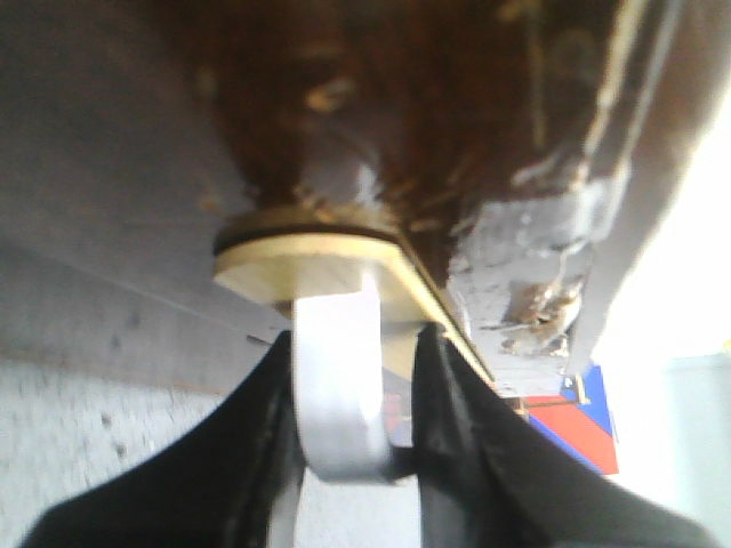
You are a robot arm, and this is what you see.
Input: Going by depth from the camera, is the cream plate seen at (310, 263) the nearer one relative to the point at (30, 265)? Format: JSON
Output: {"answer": true}
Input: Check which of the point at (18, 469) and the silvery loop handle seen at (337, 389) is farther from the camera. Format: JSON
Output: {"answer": "point at (18, 469)"}
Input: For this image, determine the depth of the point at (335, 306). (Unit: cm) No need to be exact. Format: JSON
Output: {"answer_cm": 9}
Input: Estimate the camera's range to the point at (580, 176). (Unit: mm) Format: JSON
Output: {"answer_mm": 73}
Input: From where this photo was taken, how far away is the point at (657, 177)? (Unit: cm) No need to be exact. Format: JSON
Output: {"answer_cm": 8}
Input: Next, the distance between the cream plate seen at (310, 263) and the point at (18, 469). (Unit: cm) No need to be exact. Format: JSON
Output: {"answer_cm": 18}
